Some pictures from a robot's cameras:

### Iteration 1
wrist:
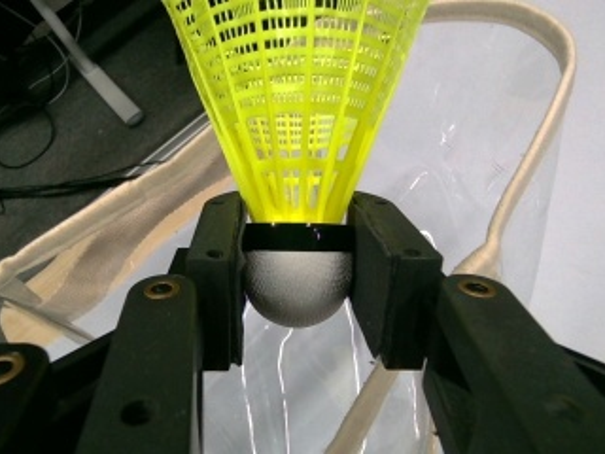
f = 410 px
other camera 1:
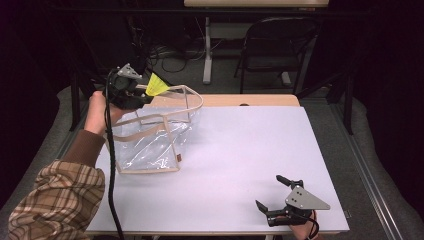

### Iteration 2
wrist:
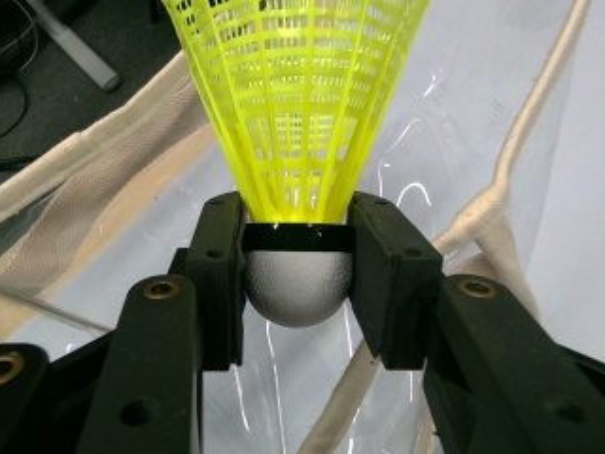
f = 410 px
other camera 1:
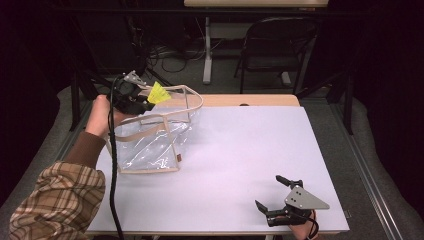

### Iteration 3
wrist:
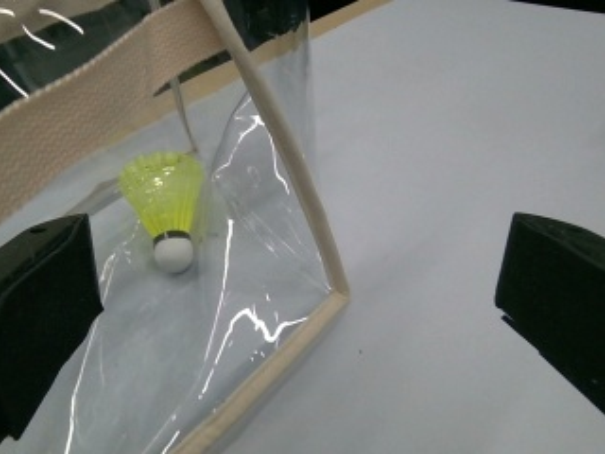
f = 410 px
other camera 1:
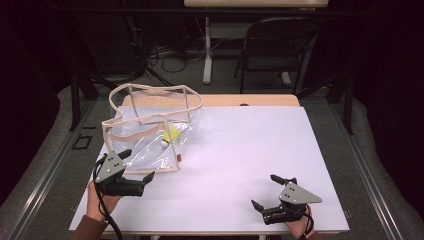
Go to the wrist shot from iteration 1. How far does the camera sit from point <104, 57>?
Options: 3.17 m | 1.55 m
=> 1.55 m
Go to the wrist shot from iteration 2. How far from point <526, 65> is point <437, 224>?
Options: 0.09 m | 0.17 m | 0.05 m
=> 0.17 m
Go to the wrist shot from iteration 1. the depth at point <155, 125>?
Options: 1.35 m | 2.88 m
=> 1.35 m
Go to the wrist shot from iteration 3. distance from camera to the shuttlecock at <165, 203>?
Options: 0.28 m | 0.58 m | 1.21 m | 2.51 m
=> 0.28 m
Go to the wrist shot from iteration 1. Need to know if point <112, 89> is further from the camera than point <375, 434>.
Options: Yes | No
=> Yes
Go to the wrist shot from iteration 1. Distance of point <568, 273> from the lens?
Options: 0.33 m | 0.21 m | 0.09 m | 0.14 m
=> 0.33 m
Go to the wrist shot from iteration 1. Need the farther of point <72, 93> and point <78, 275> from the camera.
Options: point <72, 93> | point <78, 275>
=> point <72, 93>
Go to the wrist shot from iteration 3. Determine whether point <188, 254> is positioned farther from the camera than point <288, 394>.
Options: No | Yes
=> Yes
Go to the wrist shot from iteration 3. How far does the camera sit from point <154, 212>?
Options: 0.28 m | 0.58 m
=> 0.28 m
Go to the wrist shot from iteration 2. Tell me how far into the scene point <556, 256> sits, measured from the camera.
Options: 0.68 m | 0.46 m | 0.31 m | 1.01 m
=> 0.31 m
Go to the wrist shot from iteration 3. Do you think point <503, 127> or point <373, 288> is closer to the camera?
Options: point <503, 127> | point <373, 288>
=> point <373, 288>
